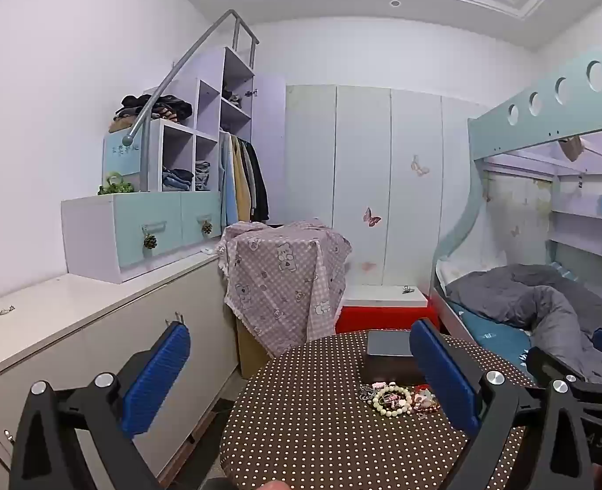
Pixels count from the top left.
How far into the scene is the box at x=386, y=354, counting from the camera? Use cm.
~42.4 centimeters
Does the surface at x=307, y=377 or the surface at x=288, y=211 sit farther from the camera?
The surface at x=288, y=211
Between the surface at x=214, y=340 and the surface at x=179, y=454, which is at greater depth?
The surface at x=214, y=340
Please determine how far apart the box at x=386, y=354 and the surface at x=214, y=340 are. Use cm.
~96.5 centimeters
